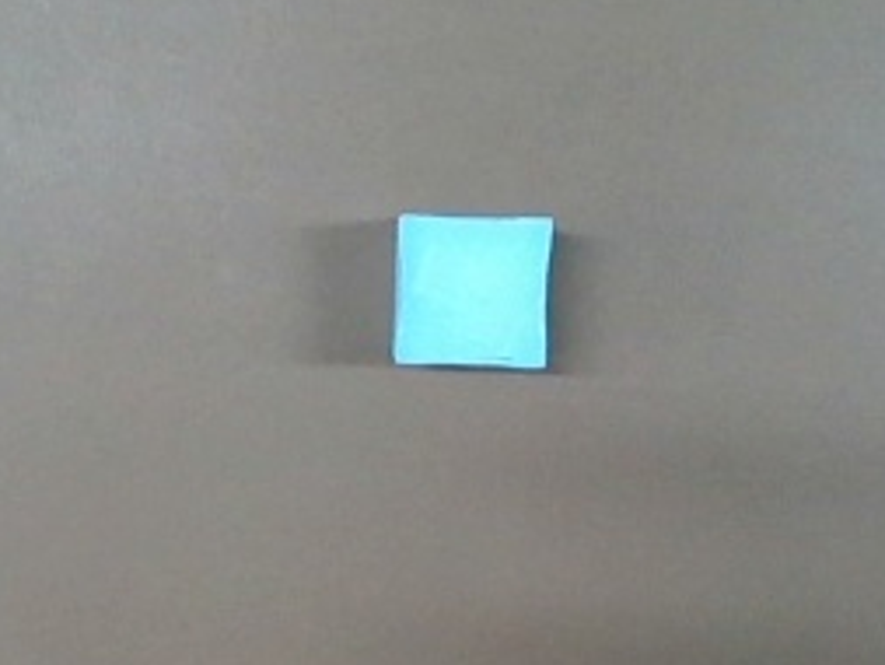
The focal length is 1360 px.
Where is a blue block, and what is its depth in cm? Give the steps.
Position in the image: (466, 274)
Endpoints: (398, 289), (548, 294)
Size in pixels = sqrt((548 - 398)**2 + (294 - 289)**2) = 150 px
Physical size ~ 6.1 cm
Depth = focal length * physical size / size in pixels = 1360 * 6.1 / 150 = 55.3 cm
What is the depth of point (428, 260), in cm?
54.7
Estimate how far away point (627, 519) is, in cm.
61.9
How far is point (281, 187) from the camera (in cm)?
60.0
